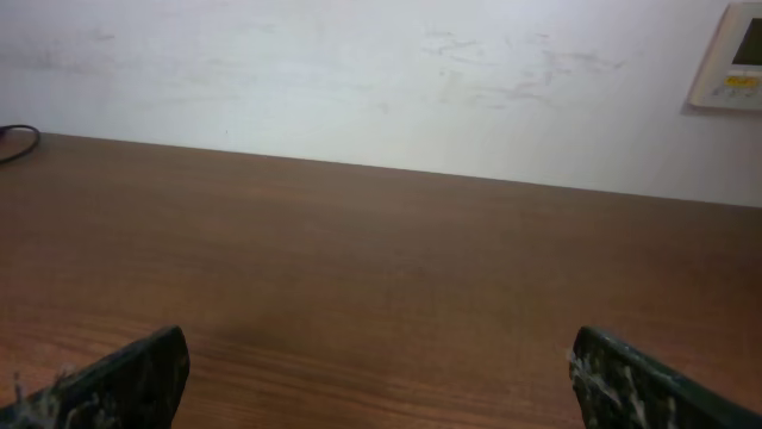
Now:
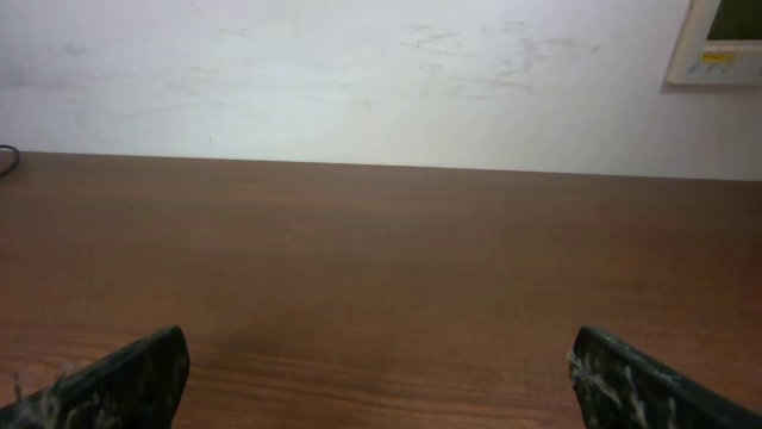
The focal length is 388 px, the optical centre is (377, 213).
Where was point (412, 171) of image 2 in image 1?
[425, 176]
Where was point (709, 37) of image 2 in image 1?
[734, 61]
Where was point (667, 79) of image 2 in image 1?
[689, 100]
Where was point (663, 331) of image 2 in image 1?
[672, 355]
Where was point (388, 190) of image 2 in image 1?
[401, 193]
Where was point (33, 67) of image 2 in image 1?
[59, 50]
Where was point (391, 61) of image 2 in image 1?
[411, 66]
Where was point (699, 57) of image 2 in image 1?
[723, 81]
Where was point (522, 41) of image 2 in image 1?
[544, 53]
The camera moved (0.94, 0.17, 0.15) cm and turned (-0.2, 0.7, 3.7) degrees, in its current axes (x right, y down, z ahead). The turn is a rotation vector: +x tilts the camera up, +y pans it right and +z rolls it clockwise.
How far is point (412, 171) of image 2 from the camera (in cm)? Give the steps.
Same point in image 1: (425, 176)
Lens distortion: small
With the camera's turn undone = (425, 176) rotated by (0.2, -0.7, -3.7) degrees = (418, 172)
Disparity in x = 418 - 412 = 6 px, too small to triangulate
Depth ≈ 61.4 cm
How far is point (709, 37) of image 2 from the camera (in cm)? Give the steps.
Same point in image 1: (734, 61)
Lens distortion: small
With the camera's turn undone = (734, 61) rotated by (0.2, -0.7, -3.7) degrees = (715, 39)
Disparity in x = 715 - 709 = 6 px, too small to triangulate
Depth ≈ 48.4 cm
